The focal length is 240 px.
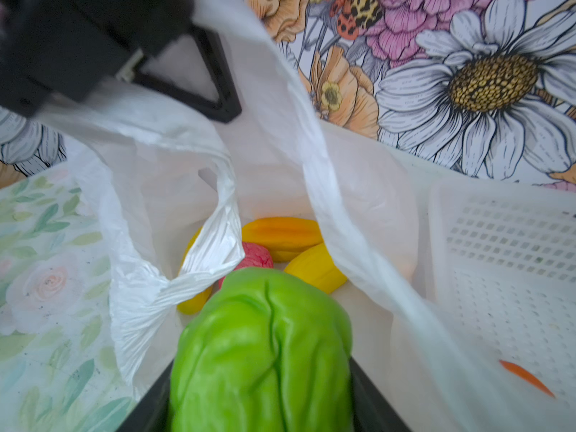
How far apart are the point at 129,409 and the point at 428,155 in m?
0.621

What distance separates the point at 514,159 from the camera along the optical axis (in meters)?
0.457

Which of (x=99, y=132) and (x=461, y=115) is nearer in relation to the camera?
(x=99, y=132)

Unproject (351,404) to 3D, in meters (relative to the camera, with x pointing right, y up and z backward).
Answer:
(0.019, -0.055, -0.075)

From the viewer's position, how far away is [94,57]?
6.8cm

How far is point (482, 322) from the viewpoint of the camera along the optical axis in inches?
11.59

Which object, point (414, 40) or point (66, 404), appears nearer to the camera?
point (66, 404)

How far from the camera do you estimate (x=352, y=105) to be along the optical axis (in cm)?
58.7

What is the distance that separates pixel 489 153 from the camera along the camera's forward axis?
47.3 centimetres

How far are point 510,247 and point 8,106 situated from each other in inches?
17.23

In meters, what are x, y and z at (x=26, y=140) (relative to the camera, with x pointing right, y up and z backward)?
(-0.548, 0.149, -0.458)

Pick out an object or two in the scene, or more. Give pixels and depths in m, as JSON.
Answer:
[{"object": "green fruit", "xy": [260, 336], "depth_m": 0.067}]

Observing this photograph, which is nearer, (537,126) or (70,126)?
(70,126)

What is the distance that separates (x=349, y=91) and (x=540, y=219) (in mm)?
411

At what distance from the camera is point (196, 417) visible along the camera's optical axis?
0.057 meters

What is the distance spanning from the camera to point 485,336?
11.16 inches

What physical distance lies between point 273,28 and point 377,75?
0.951 ft

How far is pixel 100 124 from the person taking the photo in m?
0.090
